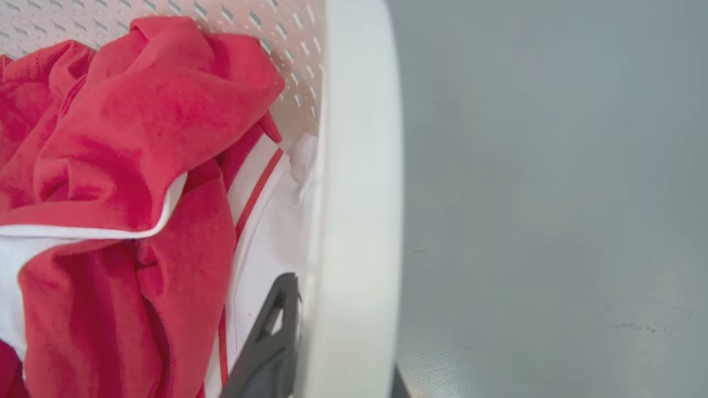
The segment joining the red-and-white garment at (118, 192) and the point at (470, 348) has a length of 16.3 cm.
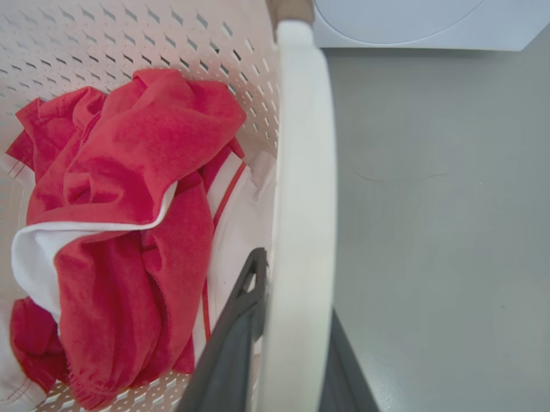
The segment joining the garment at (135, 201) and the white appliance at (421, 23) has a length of 20.1 cm.
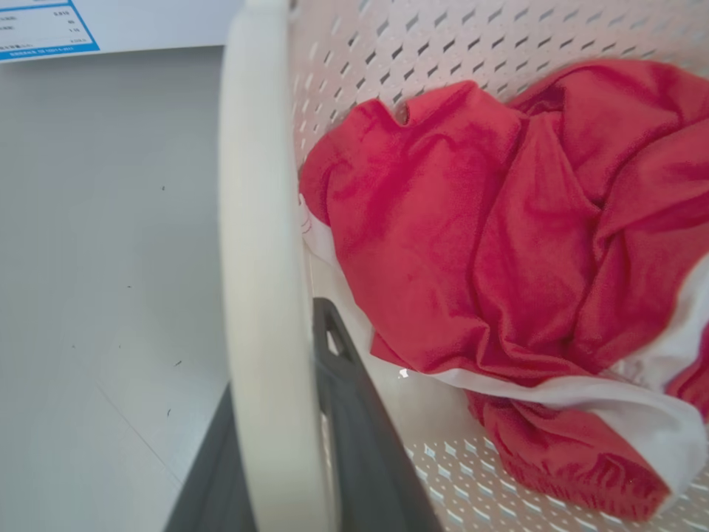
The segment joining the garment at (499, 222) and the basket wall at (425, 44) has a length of 9.0 cm.
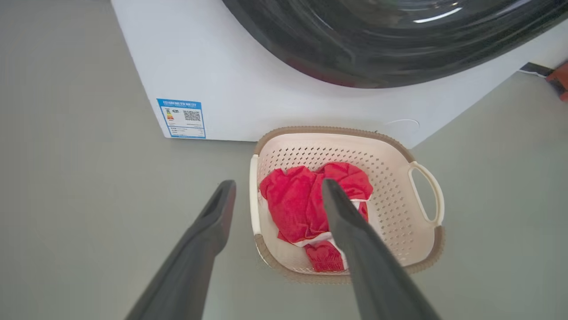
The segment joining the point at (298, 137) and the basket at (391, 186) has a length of 20.8 cm.
